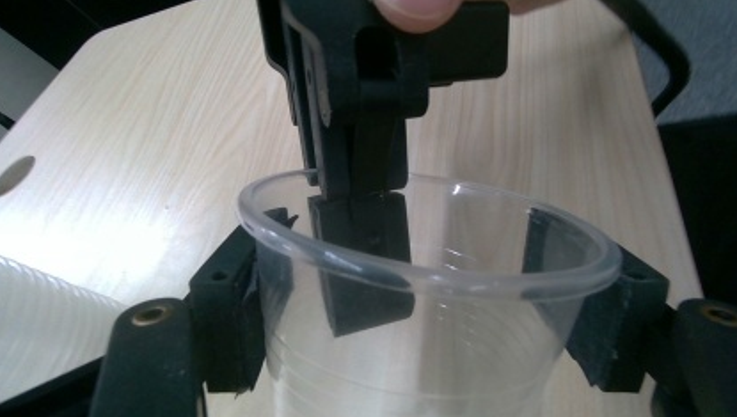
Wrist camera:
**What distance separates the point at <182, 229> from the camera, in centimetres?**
24.4 cm

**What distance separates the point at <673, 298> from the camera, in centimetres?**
13.1 cm

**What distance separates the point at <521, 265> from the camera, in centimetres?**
10.9 cm

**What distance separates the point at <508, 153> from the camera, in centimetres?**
19.0 cm

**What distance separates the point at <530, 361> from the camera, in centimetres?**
6.5 cm

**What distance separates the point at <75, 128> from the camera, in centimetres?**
38.0 cm

